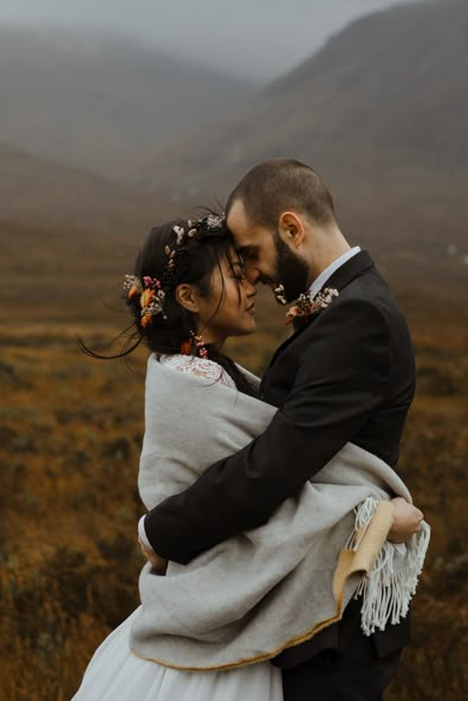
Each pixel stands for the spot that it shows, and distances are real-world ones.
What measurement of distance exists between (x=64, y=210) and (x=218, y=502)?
263 feet

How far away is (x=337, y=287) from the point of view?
2056 millimetres

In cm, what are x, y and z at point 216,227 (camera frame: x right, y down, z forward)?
(-5, -34, 223)

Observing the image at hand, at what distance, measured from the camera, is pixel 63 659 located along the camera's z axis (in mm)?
4019

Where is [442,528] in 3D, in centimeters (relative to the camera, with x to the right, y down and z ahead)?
(183, 156, 698)

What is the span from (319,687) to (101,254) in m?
49.2

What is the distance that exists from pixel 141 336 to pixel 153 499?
470mm

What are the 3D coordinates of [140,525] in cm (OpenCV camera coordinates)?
(-24, 45, 206)

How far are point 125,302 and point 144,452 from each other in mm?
513

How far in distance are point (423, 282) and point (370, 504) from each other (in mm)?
59748

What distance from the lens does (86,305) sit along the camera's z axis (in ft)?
108

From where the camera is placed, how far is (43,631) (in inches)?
176

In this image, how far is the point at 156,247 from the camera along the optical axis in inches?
89.7

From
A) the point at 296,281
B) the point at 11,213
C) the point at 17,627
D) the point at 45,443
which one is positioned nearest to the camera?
the point at 296,281

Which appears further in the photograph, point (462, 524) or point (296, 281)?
point (462, 524)

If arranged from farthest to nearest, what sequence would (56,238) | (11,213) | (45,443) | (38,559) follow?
(11,213) > (56,238) > (45,443) > (38,559)

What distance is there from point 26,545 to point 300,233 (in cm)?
502

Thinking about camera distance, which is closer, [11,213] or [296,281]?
[296,281]

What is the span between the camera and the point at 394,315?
193 cm

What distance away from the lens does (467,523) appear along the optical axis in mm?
7076

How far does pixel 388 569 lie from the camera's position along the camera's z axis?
197cm

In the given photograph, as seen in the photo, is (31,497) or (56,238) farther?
(56,238)

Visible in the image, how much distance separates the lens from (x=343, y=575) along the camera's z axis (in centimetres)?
181
